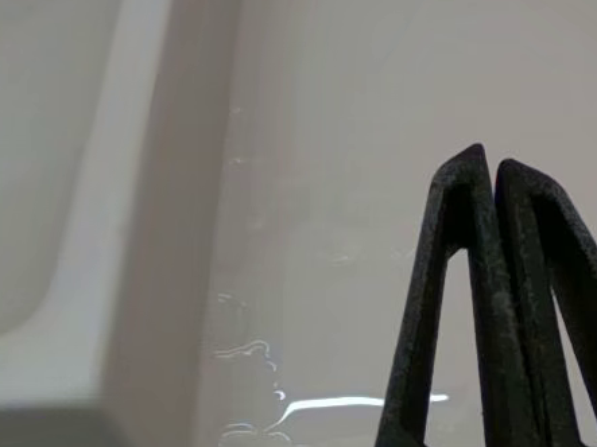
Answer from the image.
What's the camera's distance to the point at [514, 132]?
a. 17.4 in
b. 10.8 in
b
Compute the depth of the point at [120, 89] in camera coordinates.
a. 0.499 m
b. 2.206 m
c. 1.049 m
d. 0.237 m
d
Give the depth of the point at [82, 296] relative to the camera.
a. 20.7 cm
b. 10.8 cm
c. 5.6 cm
a
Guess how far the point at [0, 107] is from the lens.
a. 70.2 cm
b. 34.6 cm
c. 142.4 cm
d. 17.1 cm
b
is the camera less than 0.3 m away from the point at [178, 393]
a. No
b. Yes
b
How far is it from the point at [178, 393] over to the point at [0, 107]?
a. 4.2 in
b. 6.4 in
b
